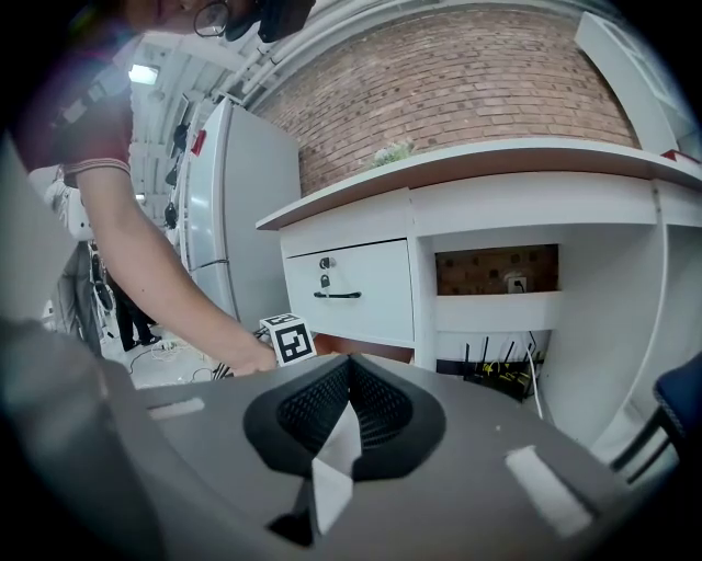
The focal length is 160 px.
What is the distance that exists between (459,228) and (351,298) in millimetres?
225

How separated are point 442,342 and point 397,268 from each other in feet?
1.972

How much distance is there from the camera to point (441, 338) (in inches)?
25.90

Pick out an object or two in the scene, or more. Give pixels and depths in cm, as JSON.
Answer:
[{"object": "black handle", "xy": [341, 296], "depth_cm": 31.4}]

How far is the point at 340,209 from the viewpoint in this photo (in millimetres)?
298

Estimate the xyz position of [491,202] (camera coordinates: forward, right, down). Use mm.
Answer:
(183, 202, -109)

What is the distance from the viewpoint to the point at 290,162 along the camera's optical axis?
87.6 centimetres

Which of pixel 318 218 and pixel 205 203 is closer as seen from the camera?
pixel 318 218

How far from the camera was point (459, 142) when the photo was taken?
0.551m

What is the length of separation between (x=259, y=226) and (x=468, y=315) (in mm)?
762

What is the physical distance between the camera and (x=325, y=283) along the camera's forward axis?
0.318 meters

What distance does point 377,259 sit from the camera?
282mm

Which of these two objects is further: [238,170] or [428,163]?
[238,170]

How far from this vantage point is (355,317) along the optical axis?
32.8 cm

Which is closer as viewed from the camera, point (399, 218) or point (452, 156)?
point (452, 156)

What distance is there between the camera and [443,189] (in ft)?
0.702

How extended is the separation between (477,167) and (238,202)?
824 mm

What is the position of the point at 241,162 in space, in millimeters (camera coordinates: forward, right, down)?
(601, -514, -541)
